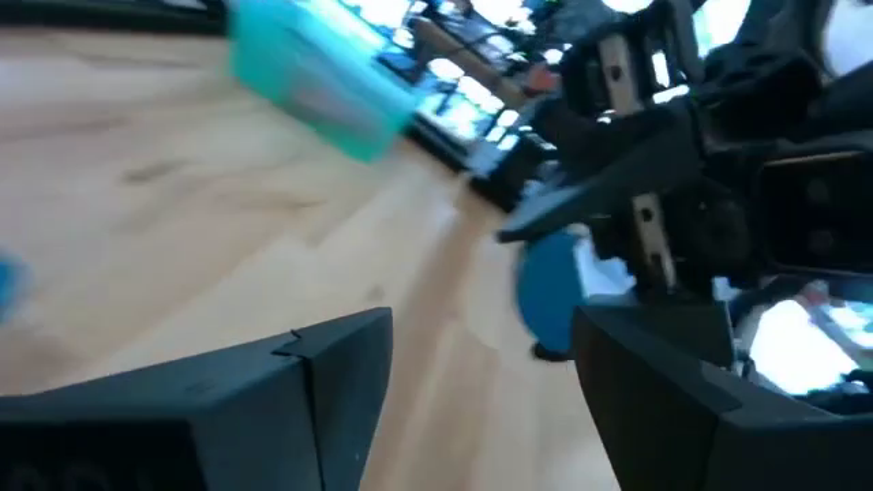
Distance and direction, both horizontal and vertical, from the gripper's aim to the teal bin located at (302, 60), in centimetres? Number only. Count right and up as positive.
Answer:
[-14.7, +8.3]
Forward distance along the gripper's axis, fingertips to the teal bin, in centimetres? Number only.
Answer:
36.8
